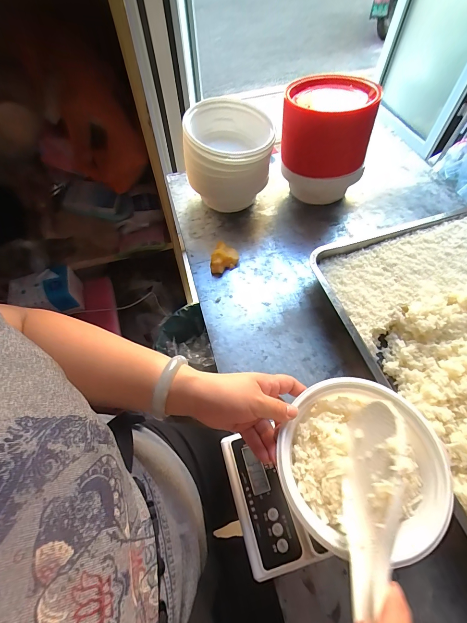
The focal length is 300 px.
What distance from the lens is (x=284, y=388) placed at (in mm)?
343

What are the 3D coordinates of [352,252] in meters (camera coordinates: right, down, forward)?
(0.208, -0.103, 0.516)

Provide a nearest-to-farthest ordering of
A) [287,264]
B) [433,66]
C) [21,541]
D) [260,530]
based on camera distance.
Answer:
[21,541] → [260,530] → [287,264] → [433,66]

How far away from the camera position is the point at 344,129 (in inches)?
20.22

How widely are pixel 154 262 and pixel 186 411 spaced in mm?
649

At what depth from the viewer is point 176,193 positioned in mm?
679

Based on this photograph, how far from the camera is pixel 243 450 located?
0.38 m

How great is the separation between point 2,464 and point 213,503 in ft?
1.41

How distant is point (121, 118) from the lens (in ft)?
1.59

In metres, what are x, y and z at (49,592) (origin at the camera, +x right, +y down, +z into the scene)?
(-0.094, 0.144, 0.152)

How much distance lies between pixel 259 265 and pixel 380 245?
21.1 centimetres

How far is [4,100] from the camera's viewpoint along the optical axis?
535 millimetres

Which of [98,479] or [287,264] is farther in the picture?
[287,264]

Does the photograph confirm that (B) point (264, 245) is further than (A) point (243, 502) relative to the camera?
Yes

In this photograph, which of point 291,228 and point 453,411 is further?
point 291,228

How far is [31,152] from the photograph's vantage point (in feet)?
2.02

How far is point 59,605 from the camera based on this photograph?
0.15 meters

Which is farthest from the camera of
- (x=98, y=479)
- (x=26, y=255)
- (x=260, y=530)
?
(x=26, y=255)

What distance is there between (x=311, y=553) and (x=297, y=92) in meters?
0.69

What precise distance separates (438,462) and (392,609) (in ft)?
0.51

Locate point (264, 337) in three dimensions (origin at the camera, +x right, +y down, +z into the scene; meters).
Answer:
(0.052, 0.043, 0.491)

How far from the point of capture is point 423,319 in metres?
0.43

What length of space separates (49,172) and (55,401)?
24.94 inches
